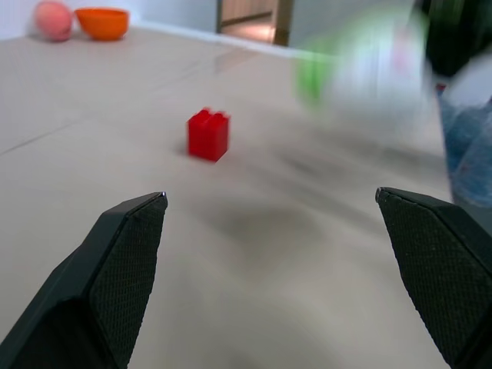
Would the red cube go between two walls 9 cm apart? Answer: yep
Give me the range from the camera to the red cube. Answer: approximately 27.1 cm
